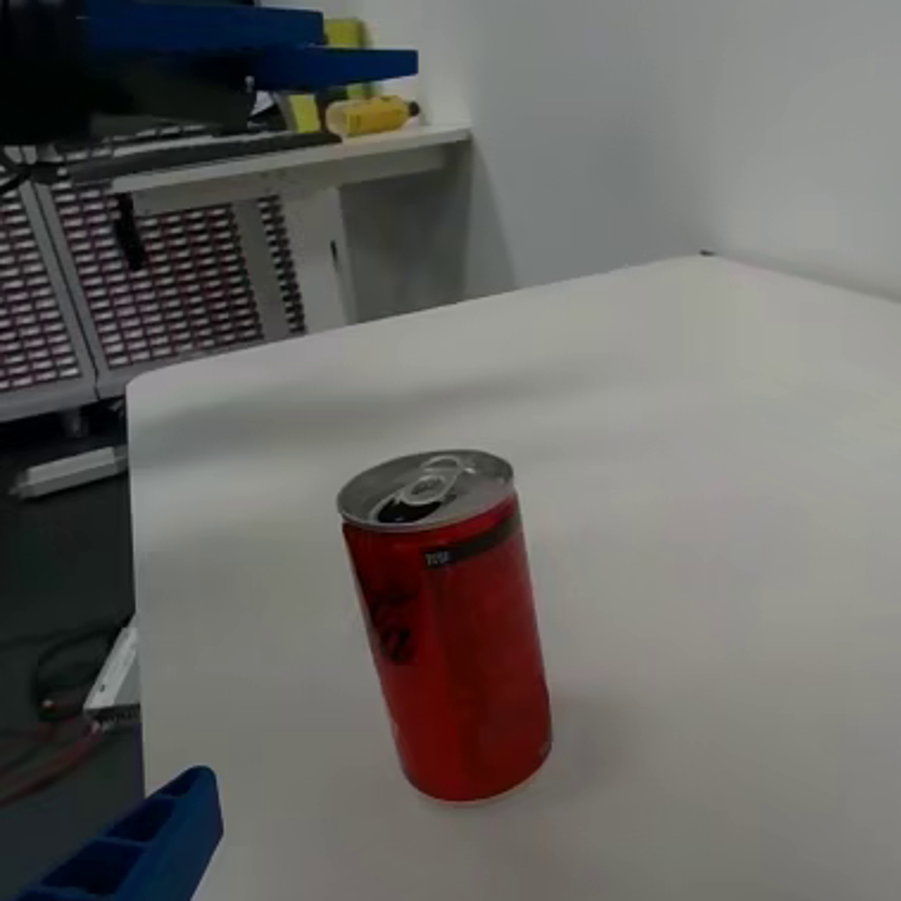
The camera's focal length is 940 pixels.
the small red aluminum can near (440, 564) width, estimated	4.9 centimeters
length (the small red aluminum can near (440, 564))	11.0 centimeters
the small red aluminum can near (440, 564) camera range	25.9 centimeters
